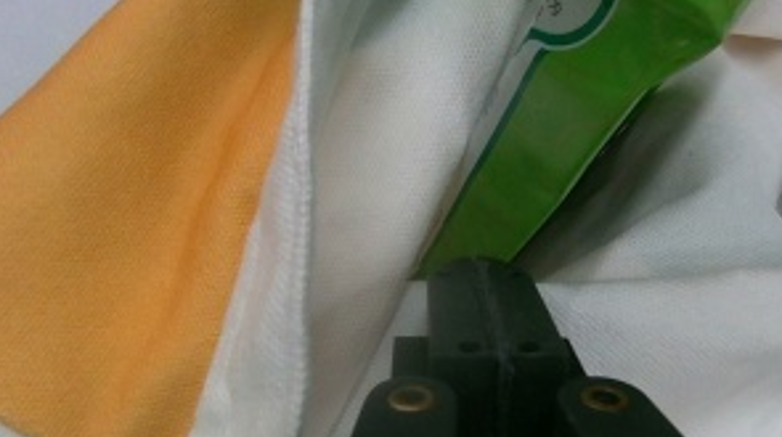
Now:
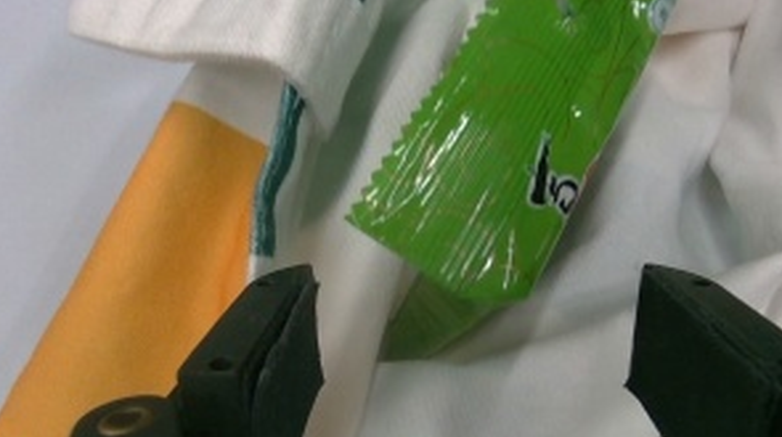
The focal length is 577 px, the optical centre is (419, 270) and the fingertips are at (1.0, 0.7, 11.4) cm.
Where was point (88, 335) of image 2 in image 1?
[33, 152]
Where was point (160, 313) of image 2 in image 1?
[137, 152]
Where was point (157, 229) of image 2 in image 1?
[162, 43]
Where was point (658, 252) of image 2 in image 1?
[771, 227]
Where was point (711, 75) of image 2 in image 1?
out of view
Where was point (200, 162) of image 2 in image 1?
out of view
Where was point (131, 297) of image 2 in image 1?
[104, 119]
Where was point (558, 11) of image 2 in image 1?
out of view
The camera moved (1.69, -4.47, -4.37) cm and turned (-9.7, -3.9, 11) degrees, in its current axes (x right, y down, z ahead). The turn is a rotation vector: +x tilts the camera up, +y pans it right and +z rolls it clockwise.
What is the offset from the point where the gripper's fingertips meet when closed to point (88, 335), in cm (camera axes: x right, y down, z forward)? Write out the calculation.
In image 1: (33, 152)
Lens distortion: small
Corrected for the turn = (33, 152) rotated by (9.7, 3.9, -11) degrees = (50, 127)
Shift in y = 127 - 335 = -208 px
Pixels from centre = 127 - 270 = -143 px
Depth = (focal length * move down - pixels from centre * move ahead) / shift = (577 * (-4.47) - (-143) * (-4.37)) / (-208) = (-2579.19 - 624.91) / (-208) = -3204.1 / (-208) = 15.4 cm
Right of the camera = (x - centre x) * depth / focal length = (88 - 419) * 15.4 / 577 = -8.8 cm
Down from the camera = (y - centre y) * depth / focal length = (335 - 270) * 15.4 / 577 = 1.7 cm
Offset = (right, down, depth) - fingertips = (-8.8, 1.7, 15.4) - (1.0, 0.7, 11.4) = (-9.8, 1.0, 4.0) cm
Between the fingers? no
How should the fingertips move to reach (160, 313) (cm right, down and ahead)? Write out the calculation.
In image 1: (137, 152)
Lens distortion: small
Corrected for the turn = (137, 152) rotated by (9.7, 3.9, -11) degrees = (147, 106)
Shift in y = 106 - 313 = -207 px
Pixels from centre = 106 - 270 = -164 px
Depth = (focal length * move down - pixels from centre * move ahead) / shift = (577 * (-4.47) - (-164) * (-4.37)) / (-207) = (-2579.19 - 716.68) / (-207) = -3295.87 / (-207) = 15.9 cm
Right of the camera = (x - centre x) * depth / focal length = (160 - 419) * 15.9 / 577 = -7.1 cm
Down from the camera = (y - centre y) * depth / focal length = (313 - 270) * 15.9 / 577 = 1.2 cm
Offset = (right, down, depth) - fingertips = (-7.1, 1.2, 15.9) - (1.0, 0.7, 11.4) = (-8.1, 0.5, 4.5) cm
Between the fingers? no
